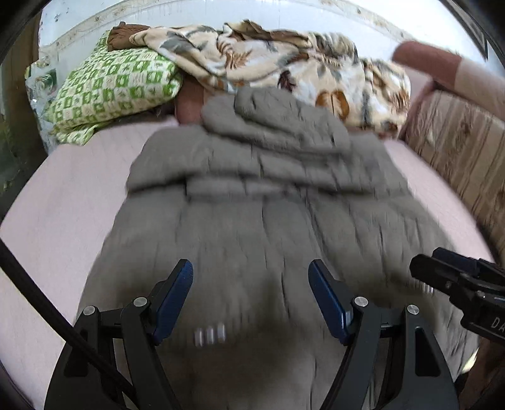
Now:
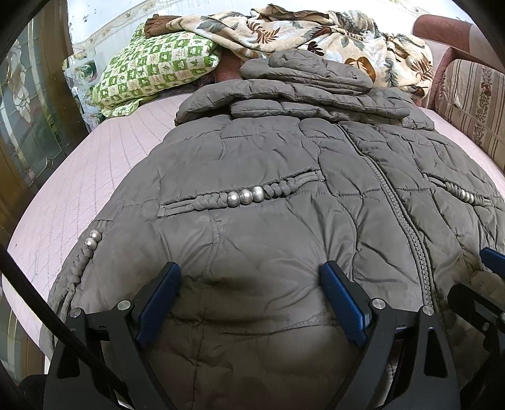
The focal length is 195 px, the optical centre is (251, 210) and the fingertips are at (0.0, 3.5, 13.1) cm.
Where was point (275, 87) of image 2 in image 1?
[238, 164]
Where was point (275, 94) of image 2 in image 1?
[237, 174]
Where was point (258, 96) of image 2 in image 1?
[218, 173]
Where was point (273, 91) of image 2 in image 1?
[235, 170]
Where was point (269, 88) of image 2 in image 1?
[231, 166]
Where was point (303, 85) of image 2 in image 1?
[271, 157]
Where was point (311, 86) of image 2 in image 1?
[280, 155]
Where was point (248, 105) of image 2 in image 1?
[206, 187]
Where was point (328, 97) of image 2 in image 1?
[298, 175]
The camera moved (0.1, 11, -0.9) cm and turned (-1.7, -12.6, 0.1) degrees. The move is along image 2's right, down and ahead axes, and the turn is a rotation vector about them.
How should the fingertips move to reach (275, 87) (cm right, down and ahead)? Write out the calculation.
In image 1: (238, 164)
Lens distortion: too large to triangulate
Depth ≈ 23.4 cm
Right of the camera ≈ 3.4 cm
Down from the camera ≈ -17.5 cm
From the fingertips = (right, down, depth) - fingertips = (3.4, -17.5, 23.4) - (0.0, 3.5, 13.1) = (3.4, -21.0, 10.3) cm
Between the fingers? no
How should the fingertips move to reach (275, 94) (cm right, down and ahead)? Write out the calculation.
In image 1: (237, 174)
Lens distortion: too large to triangulate
Depth ≈ 23.3 cm
Right of the camera ≈ 3.3 cm
Down from the camera ≈ -16.0 cm
From the fingertips = (right, down, depth) - fingertips = (3.3, -16.0, 23.3) - (0.0, 3.5, 13.1) = (3.3, -19.5, 10.2) cm
Between the fingers? no
